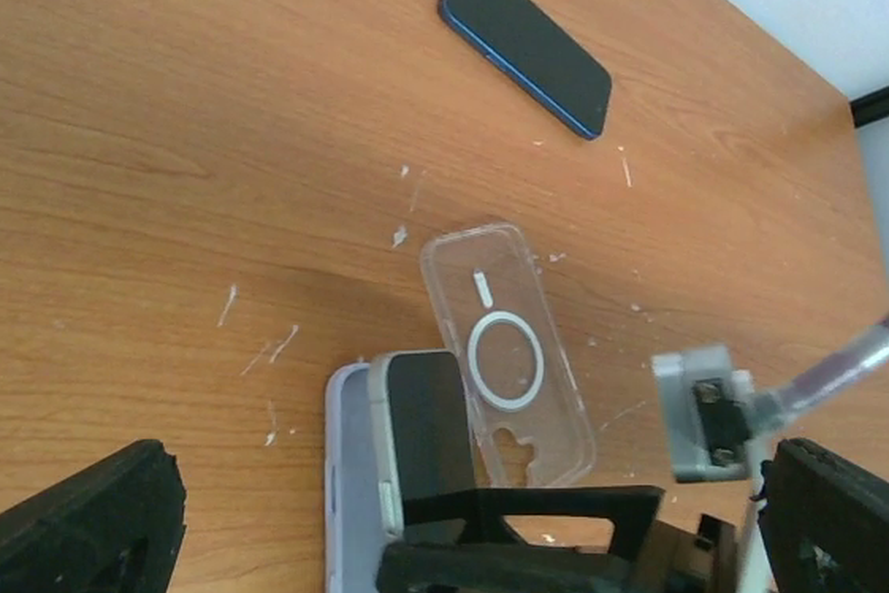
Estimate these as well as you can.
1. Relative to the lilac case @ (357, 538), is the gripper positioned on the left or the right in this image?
right
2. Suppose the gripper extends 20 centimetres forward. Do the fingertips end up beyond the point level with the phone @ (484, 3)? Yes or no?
no
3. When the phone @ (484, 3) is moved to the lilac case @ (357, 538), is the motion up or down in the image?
down
